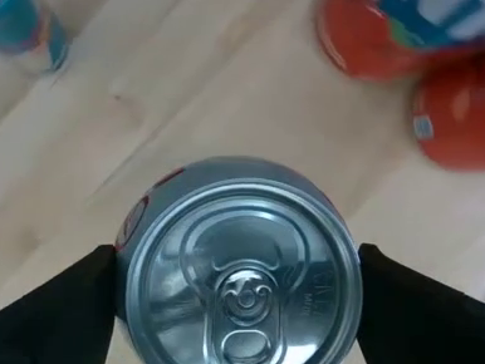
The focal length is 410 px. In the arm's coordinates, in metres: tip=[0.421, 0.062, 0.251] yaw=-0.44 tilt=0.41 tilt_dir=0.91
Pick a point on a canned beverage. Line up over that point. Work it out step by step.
Canned beverage: at (234, 350)
Going straight down, the gripper lands at: (242, 267)
Gap right in the image: about -0.004 m
Gap up in the image: about -0.016 m
Image right, in the arm's axes = (cos(yaw), sin(yaw)) = (cos(-0.44), sin(-0.44)) = (0.905, -0.426)
Image up, in the arm's axes = (-sin(yaw), cos(yaw)) = (0.426, 0.905)
Move = gap right * image right + gap up * image up = -0.004 * (0.905, -0.426) + (-0.016) * (0.426, 0.905) = (-0.010, -0.013) m
New position = tip + move = (0.421, 0.062) + (-0.010, -0.013) = (0.411, 0.049) m
Distance to move = sqrt((-0.010)^2 + (-0.013)^2) = 0.016 m
Lined up already (within 0.02 m)? 0.016 < 0.02, so yes
